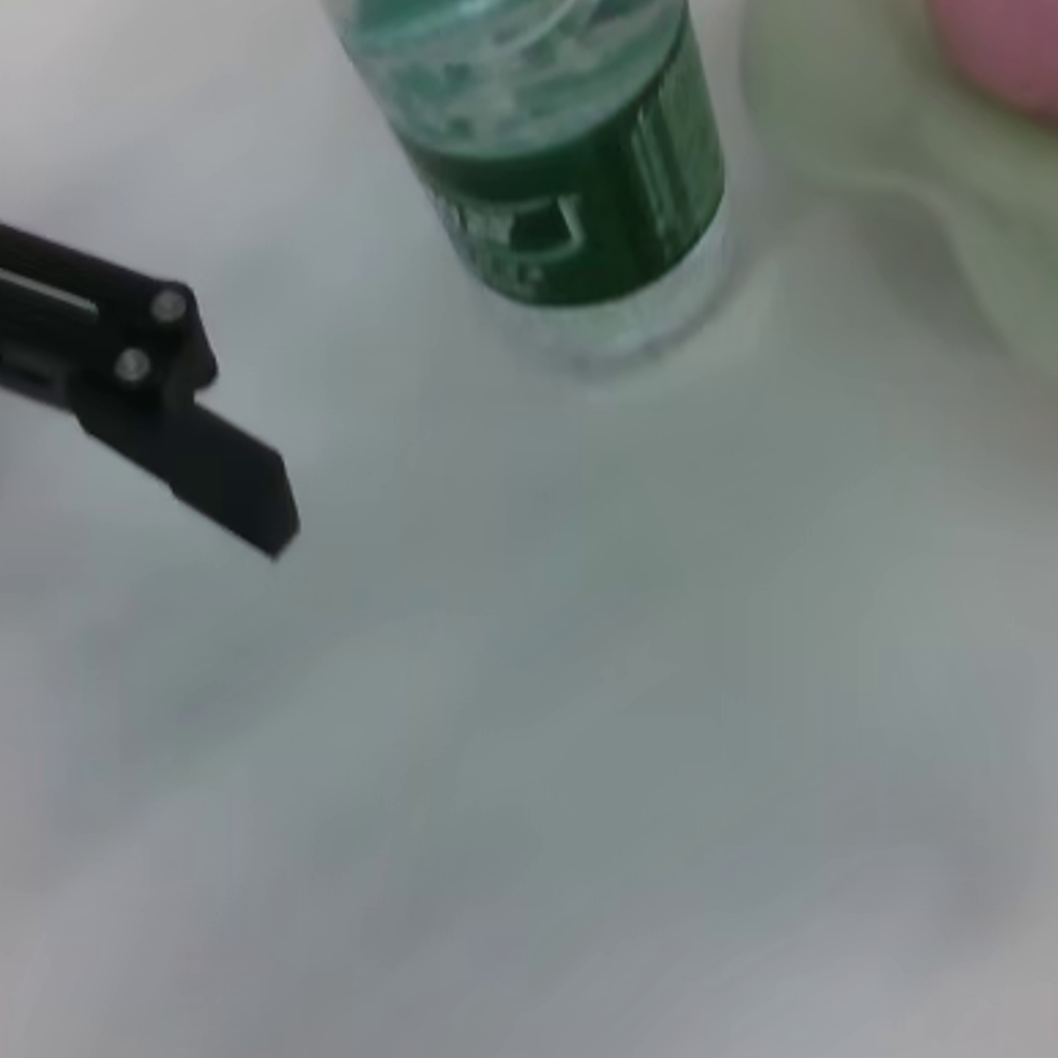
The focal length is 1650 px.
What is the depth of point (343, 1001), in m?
0.318
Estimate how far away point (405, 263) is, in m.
0.378
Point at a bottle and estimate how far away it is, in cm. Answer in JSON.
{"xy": [512, 23], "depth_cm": 25.7}
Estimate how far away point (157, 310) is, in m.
0.234
